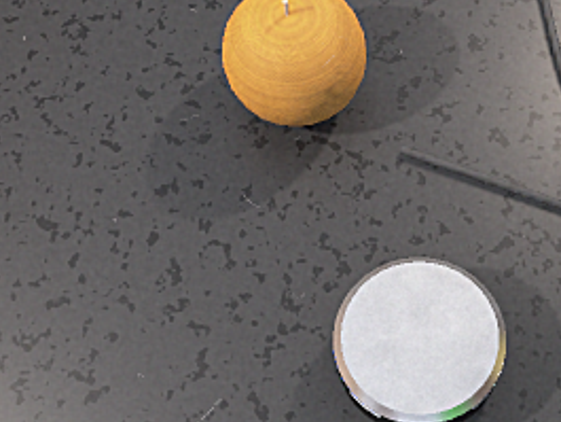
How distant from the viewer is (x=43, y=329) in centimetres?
49.6

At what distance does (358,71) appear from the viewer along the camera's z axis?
0.49 metres

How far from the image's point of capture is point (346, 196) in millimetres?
508

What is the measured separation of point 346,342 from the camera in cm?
43.8

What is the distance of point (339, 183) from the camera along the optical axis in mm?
512

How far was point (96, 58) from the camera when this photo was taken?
563 millimetres

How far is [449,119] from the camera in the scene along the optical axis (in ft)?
1.71
